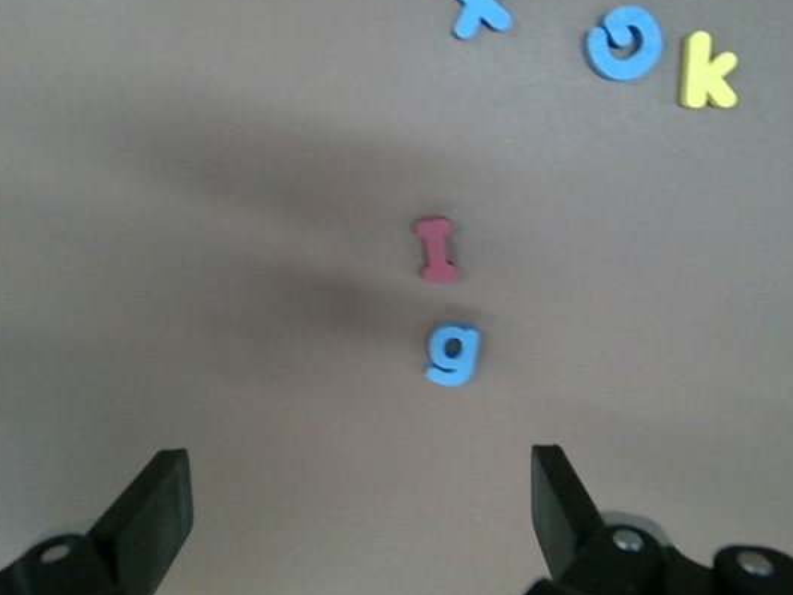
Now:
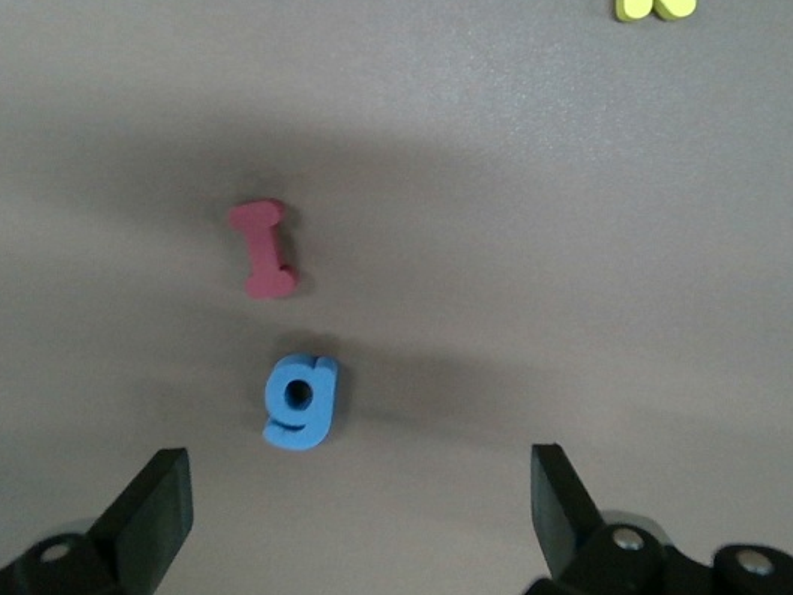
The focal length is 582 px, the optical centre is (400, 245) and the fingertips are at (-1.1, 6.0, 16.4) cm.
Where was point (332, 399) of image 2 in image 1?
[475, 354]
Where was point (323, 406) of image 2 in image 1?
[469, 358]
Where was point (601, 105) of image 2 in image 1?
[668, 161]
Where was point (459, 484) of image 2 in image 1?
[560, 419]
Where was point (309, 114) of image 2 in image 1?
[472, 163]
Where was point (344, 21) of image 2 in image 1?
[498, 103]
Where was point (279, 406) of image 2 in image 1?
[439, 355]
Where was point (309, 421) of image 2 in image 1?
[459, 367]
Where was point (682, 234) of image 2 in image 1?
[722, 251]
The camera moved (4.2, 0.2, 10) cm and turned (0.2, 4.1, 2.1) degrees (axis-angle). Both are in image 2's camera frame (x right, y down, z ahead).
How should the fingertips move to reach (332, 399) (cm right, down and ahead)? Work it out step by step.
Match in image 1: (475, 354)
Lens distortion: small
With the camera's turn undone = (475, 354) rotated by (-0.2, -4.1, -2.1) degrees = (437, 353)
Parallax in x = 437 − 332 = 105 px
Pixels from centre = 437 − 400 = 37 px
Depth = (focal length × move right − pixels from centre × move ahead) ÷ parallax = (582 × 4.2 − 37 × 10) ÷ 105 = (2444.4 − 370) ÷ 105 = 2074.4 ÷ 105 = 19.8 cm
Right of the camera = (x − centre x) × depth ÷ focal length = (332 − 400) × 19.8 ÷ 582 = -2.3 cm
Down from the camera = (y − centre y) × depth ÷ focal length = (399 − 245) × 19.8 ÷ 582 = 5.2 cm
From the fingertips = (right, down, depth) − fingertips = (-2.3, 5.2, 19.8) − (-1.1, 6.0, 16.4) = (-1.2, -0.8, 3.4) cm
Would the fingertips close on that exact spot? no
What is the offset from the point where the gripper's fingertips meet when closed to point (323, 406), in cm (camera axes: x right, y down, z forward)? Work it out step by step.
Match in image 1: (469, 358)
Lens distortion: small
With the camera's turn undone = (469, 358) rotated by (-0.2, -4.1, -2.1) degrees = (431, 358)
Parallax in x = 431 − 323 = 108 px
Pixels from centre = 431 − 400 = 31 px
Depth = (focal length × move right − pixels from centre × move ahead) ÷ parallax = (582 × 4.2 − 31 × 10) ÷ 108 = (2444.4 − 310) ÷ 108 = 2134.4 ÷ 108 = 19.8 cm
Right of the camera = (x − centre x) × depth ÷ focal length = (323 − 400) × 19.8 ÷ 582 = -2.6 cm
Down from the camera = (y − centre y) × depth ÷ focal length = (406 − 245) × 19.8 ÷ 582 = 5.5 cm
From the fingertips = (right, down, depth) − fingertips = (-2.6, 5.5, 19.8) − (-1.1, 6.0, 16.4) = (-1.5, -0.5, 3.4) cm
Would the fingertips close on that exact spot? no
